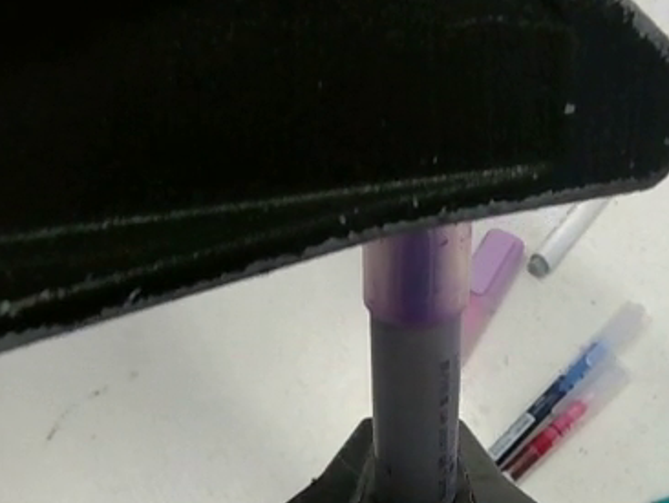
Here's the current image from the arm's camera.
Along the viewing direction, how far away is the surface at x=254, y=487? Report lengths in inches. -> 15 in.
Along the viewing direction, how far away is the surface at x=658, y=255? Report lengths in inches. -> 15 in.
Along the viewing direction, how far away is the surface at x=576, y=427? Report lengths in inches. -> 14 in.
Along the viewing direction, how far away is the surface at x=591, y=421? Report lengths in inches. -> 14 in.
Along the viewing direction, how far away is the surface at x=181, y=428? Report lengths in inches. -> 16 in.
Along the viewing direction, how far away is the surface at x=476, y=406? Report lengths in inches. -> 14 in.
